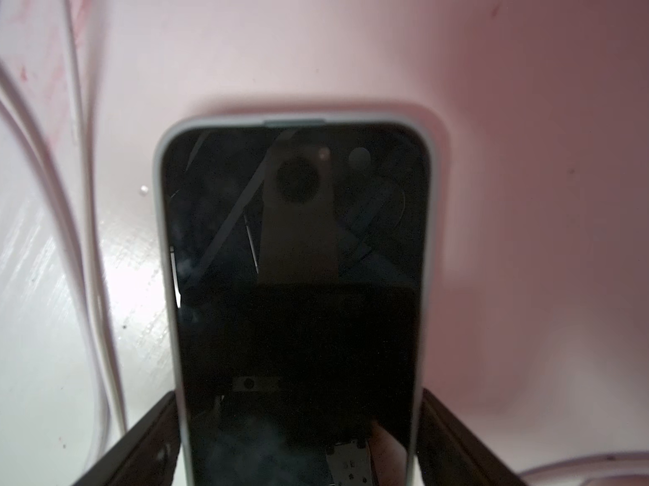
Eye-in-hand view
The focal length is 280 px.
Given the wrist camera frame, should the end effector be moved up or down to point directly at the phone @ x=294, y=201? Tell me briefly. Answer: Looks like up.
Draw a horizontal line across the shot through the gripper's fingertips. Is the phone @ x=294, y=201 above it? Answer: Yes.
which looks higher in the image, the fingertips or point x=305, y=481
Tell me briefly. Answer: In the image, the fingertips appear higher than point x=305, y=481.
